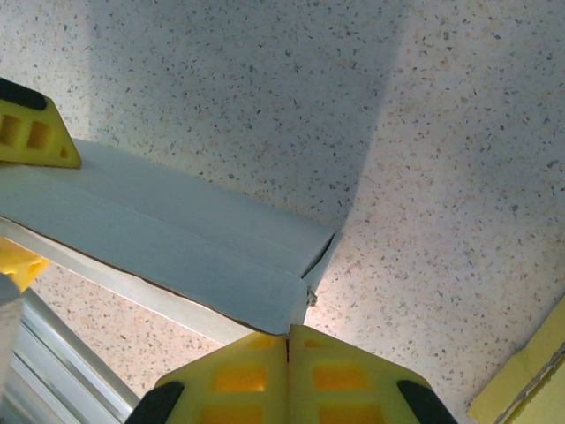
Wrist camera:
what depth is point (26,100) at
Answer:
12.1 centimetres
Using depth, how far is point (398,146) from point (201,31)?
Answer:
15.7 centimetres
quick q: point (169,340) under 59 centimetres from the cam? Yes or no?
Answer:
Yes
